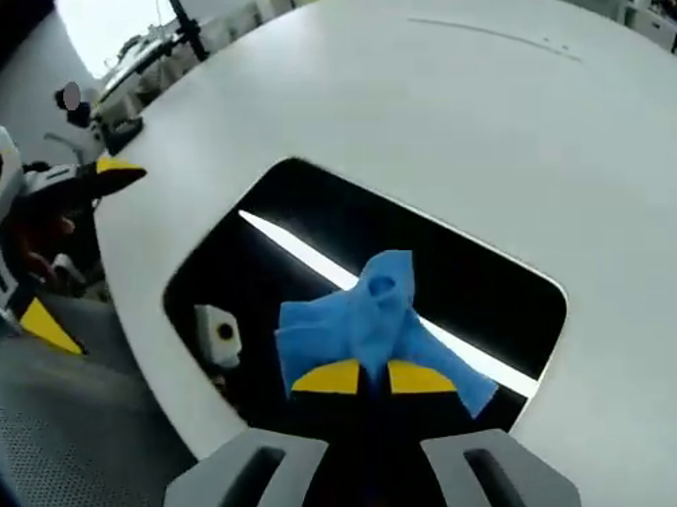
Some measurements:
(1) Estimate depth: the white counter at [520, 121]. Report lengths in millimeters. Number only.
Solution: 188
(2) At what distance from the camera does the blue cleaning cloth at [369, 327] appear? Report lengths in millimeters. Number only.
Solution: 113
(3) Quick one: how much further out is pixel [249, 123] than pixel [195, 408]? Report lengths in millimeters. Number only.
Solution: 133
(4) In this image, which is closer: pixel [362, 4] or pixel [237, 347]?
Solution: pixel [237, 347]
